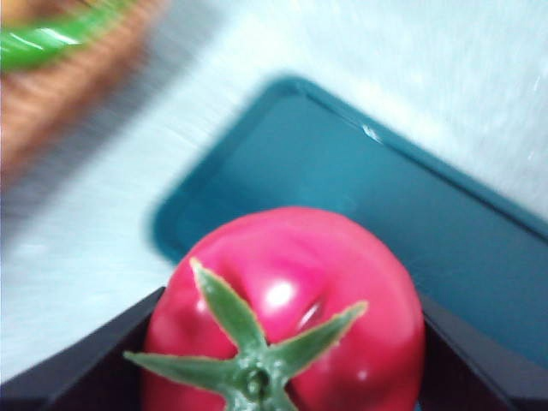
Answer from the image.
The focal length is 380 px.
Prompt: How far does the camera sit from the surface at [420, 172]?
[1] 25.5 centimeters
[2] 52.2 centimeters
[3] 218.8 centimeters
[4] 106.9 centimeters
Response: 1

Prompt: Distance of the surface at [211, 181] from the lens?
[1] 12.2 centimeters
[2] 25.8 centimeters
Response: 2

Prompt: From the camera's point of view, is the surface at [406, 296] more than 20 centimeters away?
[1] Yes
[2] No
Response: 2

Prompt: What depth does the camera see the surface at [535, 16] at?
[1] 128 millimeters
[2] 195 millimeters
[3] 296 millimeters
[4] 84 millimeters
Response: 3

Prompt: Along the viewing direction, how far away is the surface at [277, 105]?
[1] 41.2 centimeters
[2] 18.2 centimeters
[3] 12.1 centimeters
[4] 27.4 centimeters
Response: 4

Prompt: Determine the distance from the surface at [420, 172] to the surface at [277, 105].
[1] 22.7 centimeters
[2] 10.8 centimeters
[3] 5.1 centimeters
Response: 2

